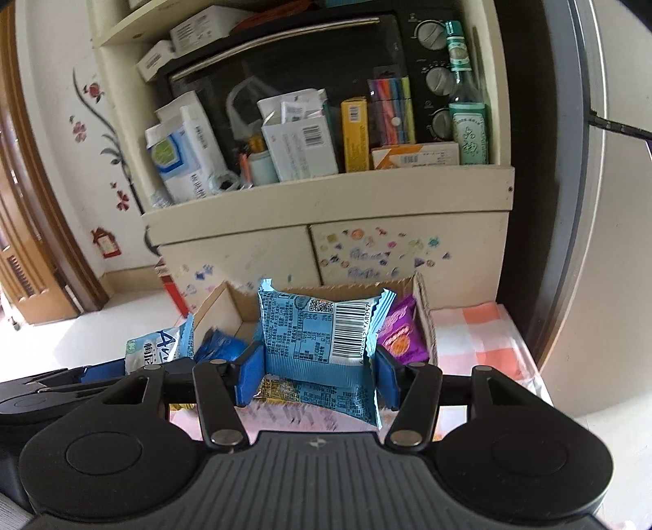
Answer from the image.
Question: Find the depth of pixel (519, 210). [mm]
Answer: 416 mm.

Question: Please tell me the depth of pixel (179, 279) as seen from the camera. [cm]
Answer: 48.8 cm.

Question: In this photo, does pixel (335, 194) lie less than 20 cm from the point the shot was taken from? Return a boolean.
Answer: False

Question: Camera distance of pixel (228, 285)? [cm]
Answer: 45.0 cm.

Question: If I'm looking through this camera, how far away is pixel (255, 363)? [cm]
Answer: 11.9 cm.

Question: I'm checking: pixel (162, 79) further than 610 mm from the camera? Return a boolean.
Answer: False

